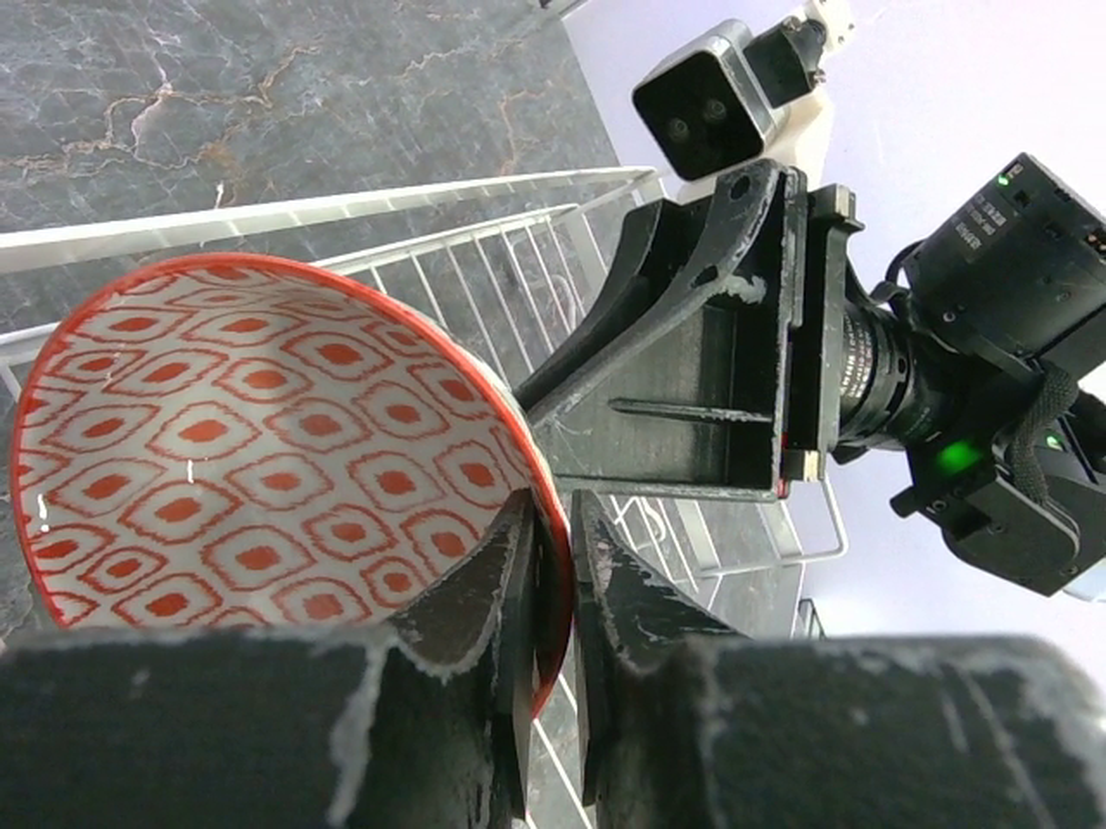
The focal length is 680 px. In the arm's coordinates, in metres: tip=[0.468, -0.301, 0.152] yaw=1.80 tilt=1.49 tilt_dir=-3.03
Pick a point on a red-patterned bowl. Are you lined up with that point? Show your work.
Red-patterned bowl: at (254, 441)
Spot straight below the gripper: (454, 530)
Error right in the image ≈ -0.039 m
Error up in the image ≈ 0.016 m
Image right, in the arm's axes = (cos(yaw), sin(yaw)) = (cos(1.80), sin(1.80)) = (-0.227, 0.974)
Image up, in the arm's axes = (-sin(yaw), cos(yaw)) = (-0.974, -0.227)
Move = error right × image right + error up × image up = -0.039 × (-0.227, 0.974) + 0.016 × (-0.974, -0.227) = (-0.007, -0.042) m
Goal = tip + move = (0.468, -0.301) + (-0.007, -0.042) = (0.461, -0.343) m
Length of the move = √((-0.007)² + (-0.042)²) = 0.043 m
Lined up (within 0.02 m)? 0.043 ≥ 0.02, so no
